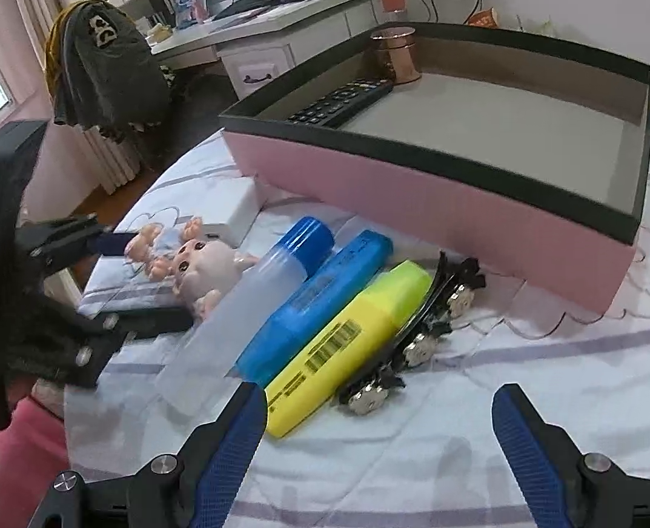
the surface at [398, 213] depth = 0.201 m
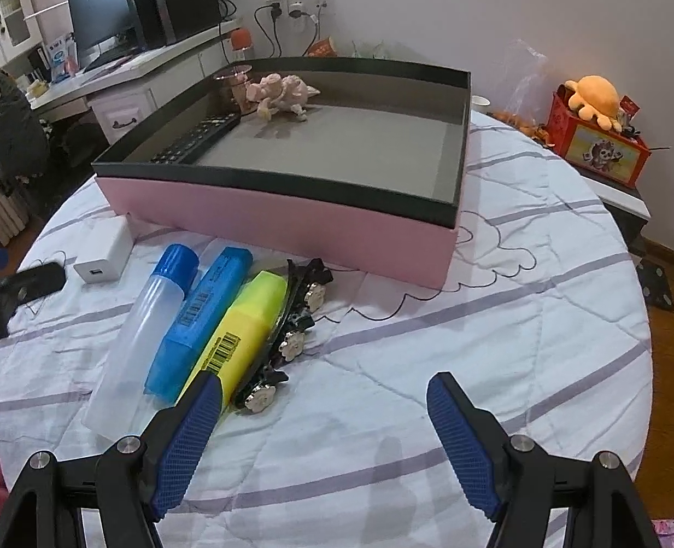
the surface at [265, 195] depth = 0.179 m
